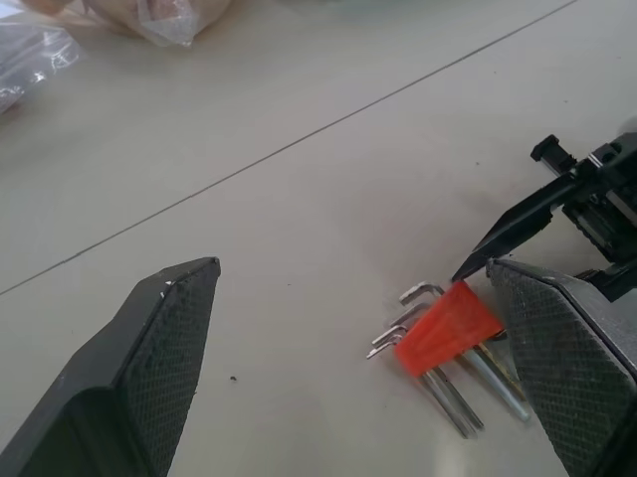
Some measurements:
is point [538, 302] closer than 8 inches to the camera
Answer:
Yes.
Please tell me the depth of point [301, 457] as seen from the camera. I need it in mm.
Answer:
About 144 millimetres.
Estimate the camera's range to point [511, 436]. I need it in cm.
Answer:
About 15.2 centimetres.
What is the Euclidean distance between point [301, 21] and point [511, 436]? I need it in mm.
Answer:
About 398 millimetres.
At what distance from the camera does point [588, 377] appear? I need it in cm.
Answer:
About 6.5 centimetres.
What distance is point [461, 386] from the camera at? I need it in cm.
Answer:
About 16.5 centimetres.
